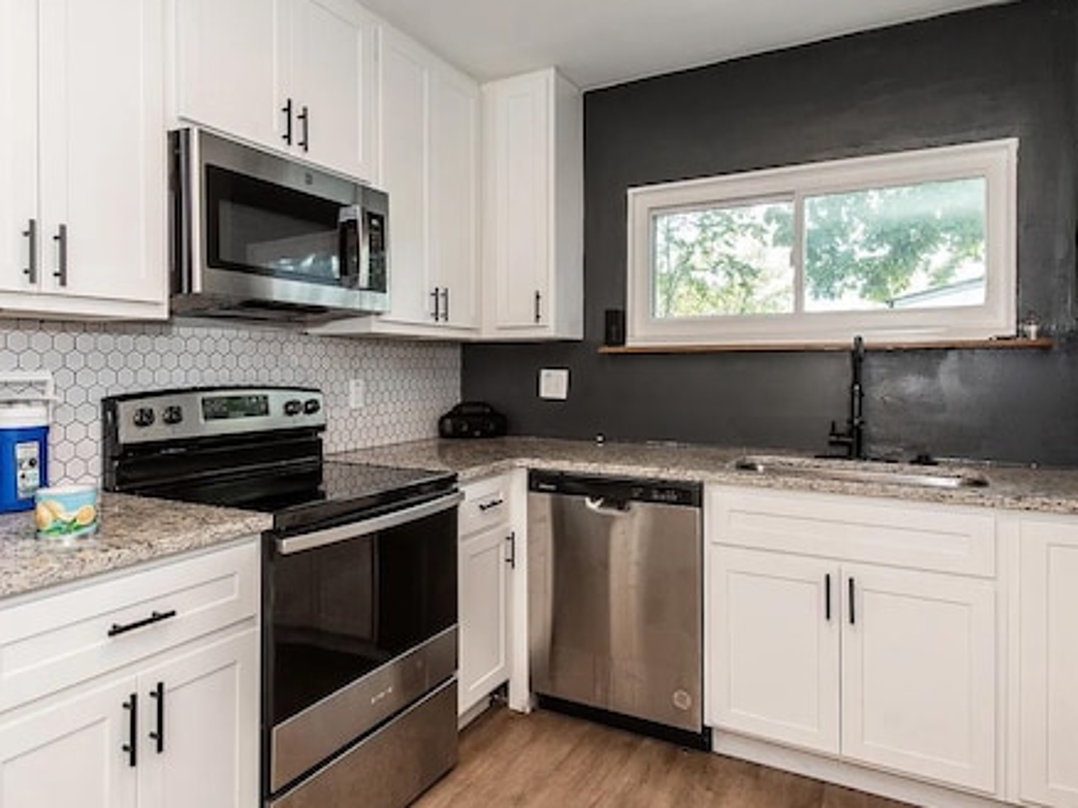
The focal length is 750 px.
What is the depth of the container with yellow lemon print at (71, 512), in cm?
140.8
